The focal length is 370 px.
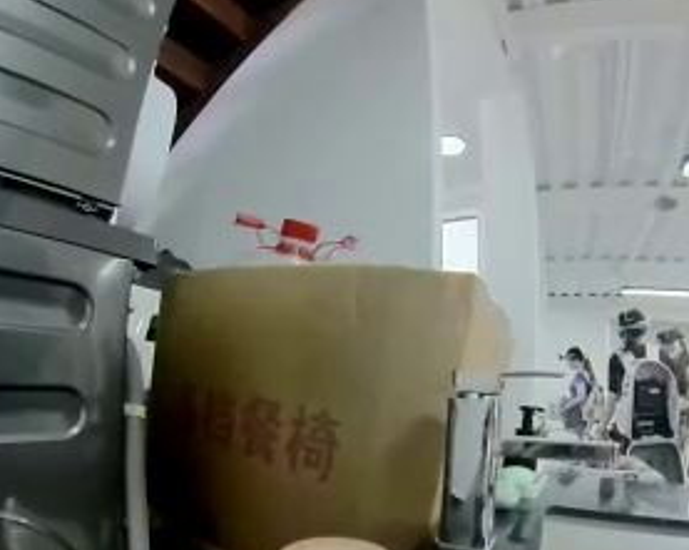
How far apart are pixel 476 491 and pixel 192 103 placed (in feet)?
5.97

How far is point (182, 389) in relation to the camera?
22.68 inches

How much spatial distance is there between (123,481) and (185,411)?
0.26 m

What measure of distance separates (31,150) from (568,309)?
6.80 meters

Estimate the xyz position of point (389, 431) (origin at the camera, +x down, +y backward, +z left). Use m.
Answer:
(0.174, -0.396, -0.052)

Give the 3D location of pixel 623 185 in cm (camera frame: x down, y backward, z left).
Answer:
(-95.8, -309.9, -243.4)

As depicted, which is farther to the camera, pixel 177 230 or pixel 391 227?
pixel 177 230

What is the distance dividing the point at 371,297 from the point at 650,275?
5626 millimetres

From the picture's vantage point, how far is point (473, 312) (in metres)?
0.42

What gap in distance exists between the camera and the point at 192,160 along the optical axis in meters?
1.79

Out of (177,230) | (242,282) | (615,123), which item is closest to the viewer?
(242,282)

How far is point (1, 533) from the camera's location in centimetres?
19.0

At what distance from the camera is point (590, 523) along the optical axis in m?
0.37

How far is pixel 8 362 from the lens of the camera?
242mm

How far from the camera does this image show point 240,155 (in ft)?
5.26

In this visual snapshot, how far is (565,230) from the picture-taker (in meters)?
4.08

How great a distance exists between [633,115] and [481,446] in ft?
9.88

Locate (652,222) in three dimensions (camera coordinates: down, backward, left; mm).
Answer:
(-770, -3481, -3153)

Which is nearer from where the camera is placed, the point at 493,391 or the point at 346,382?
the point at 493,391

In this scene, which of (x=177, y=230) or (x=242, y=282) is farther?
(x=177, y=230)

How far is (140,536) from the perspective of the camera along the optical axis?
0.30 meters

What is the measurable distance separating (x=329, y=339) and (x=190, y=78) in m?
1.54

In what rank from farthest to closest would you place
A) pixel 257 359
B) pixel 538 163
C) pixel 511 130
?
pixel 538 163, pixel 511 130, pixel 257 359
